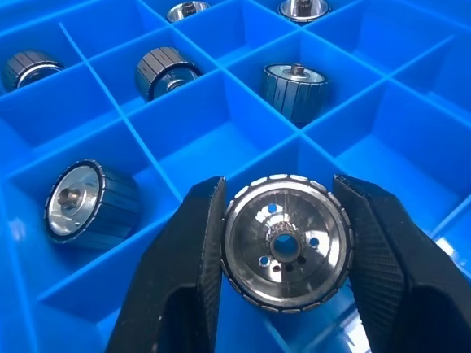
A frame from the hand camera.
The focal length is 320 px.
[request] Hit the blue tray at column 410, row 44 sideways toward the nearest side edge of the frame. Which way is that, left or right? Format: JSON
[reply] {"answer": "right"}
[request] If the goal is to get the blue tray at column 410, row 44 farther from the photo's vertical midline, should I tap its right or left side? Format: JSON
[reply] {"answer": "left"}
